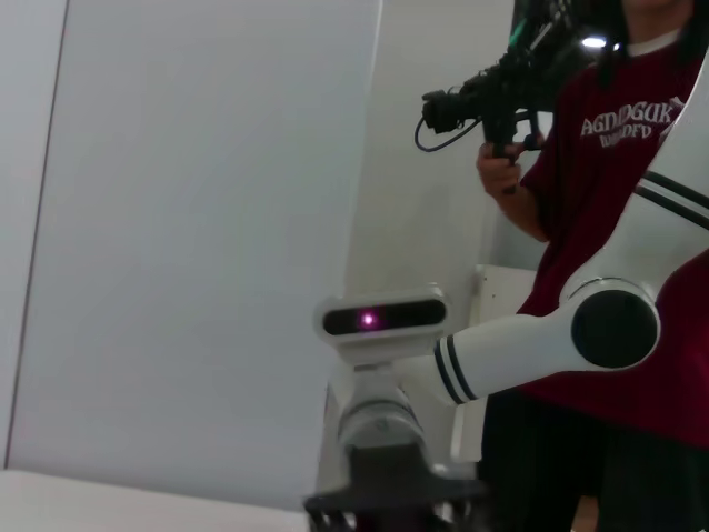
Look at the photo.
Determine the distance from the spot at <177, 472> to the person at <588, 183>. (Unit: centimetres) around 71 centimeters
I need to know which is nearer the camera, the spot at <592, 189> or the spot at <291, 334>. the spot at <291, 334>
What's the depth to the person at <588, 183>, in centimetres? around 103 centimeters
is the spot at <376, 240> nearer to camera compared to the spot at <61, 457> no
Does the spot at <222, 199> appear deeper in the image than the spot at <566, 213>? no
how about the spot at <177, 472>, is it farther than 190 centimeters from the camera no
